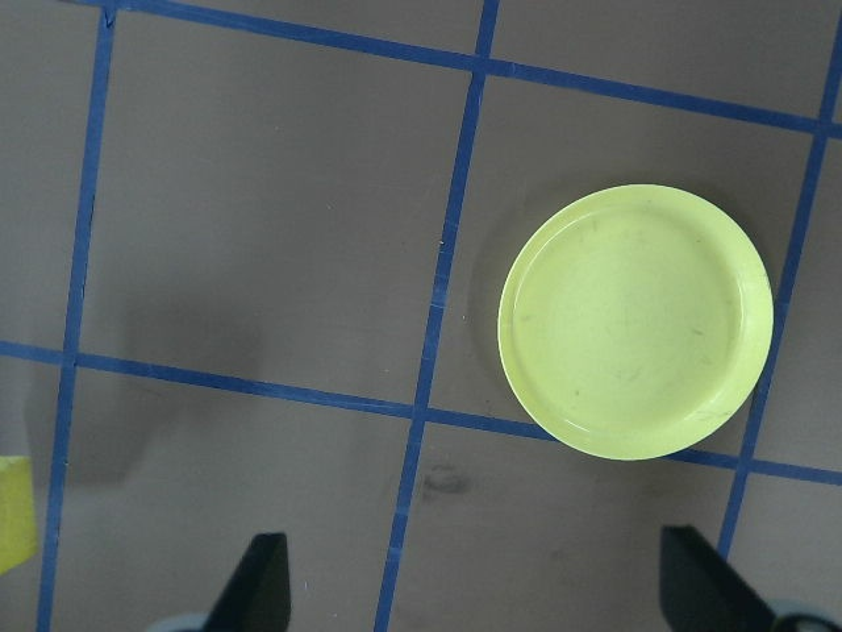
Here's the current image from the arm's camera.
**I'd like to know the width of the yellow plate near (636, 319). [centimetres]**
About 18.3 cm

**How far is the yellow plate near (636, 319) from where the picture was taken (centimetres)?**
About 41.3 cm

